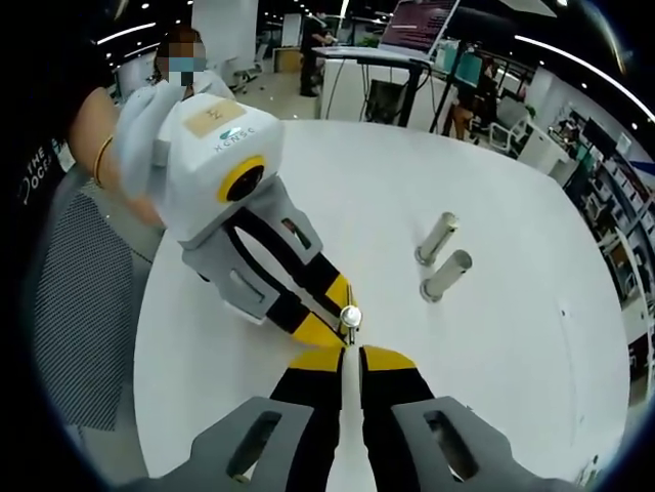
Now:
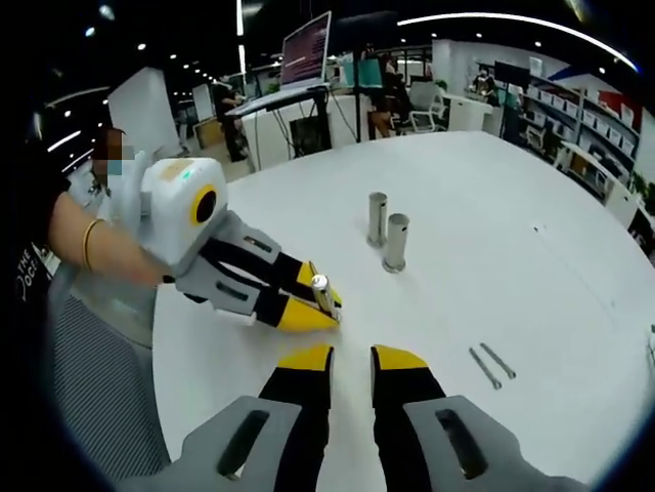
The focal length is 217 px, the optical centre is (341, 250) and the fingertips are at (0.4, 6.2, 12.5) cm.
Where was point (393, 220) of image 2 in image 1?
[457, 259]
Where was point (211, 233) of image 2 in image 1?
[244, 203]
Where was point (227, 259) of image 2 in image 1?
[255, 238]
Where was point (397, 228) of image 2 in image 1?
[457, 268]
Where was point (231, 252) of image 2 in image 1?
[262, 232]
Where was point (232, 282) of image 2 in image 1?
[251, 274]
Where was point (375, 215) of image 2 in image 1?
[437, 235]
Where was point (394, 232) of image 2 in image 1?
[451, 268]
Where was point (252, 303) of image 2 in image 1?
[266, 307]
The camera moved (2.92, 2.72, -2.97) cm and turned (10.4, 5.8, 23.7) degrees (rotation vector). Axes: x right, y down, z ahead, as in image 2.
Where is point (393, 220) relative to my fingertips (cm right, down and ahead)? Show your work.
In image 1: (457, 259)
Lens distortion: too large to triangulate
Depth by eye ~ 19.3 cm
Right of the camera = (x - centre x) * depth / focal length = (393 - 341) * 19.3 / 217 = 4.6 cm
Down from the camera = (y - centre y) * depth / focal length = (220 - 250) * 19.3 / 217 = -2.7 cm
From the fingertips = (right, down, depth) - fingertips = (4.6, -2.7, 19.3) - (0.4, 6.2, 12.5) = (4.2, -8.9, 6.8) cm
Is that point where the fingertips would close? no
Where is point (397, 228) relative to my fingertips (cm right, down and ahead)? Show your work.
In image 1: (457, 268)
Lens distortion: too large to triangulate
Depth by eye ~ 19.1 cm
Right of the camera ~ 5.1 cm
Down from the camera ~ -2.0 cm
From the fingertips = (right, down, depth) - fingertips = (5.1, -2.0, 19.1) - (0.4, 6.2, 12.5) = (4.7, -8.2, 6.6) cm
Is that point where the fingertips would close? no
